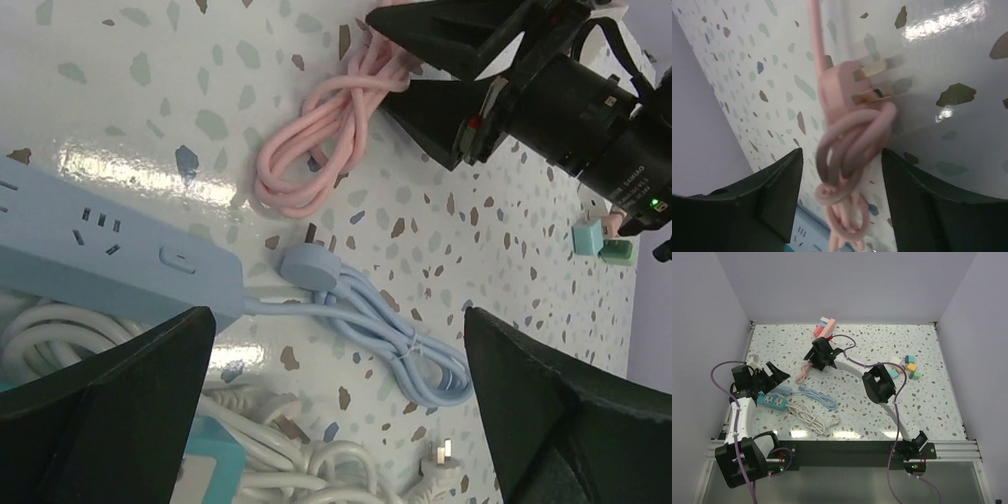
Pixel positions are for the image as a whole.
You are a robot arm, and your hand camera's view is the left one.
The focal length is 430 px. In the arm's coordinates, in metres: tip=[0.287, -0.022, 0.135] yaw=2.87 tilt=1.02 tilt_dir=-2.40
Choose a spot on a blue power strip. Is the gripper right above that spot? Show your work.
Blue power strip: pixel (100, 244)
Spot straight below the gripper: (227, 286)
Error right in the picture ≈ -0.055 m
Error up in the picture ≈ 0.022 m
Picture right, in the arm's axes = (cos(yaw), sin(yaw)) = (cos(2.87), sin(2.87)) = (-0.963, 0.268)
Picture up, in the arm's axes = (-sin(yaw), cos(yaw)) = (-0.268, -0.963)
Move = error right × picture right + error up × picture up = -0.055 × (-0.963, 0.268) + 0.022 × (-0.268, -0.963) = (0.047, -0.036) m
New position = tip + move = (0.287, -0.022) + (0.047, -0.036) = (0.334, -0.058) m
Length of the move = √(0.047² + (-0.036)²) = 0.059 m
Lined up (within 0.02 m)? 0.059 ≥ 0.02, so no
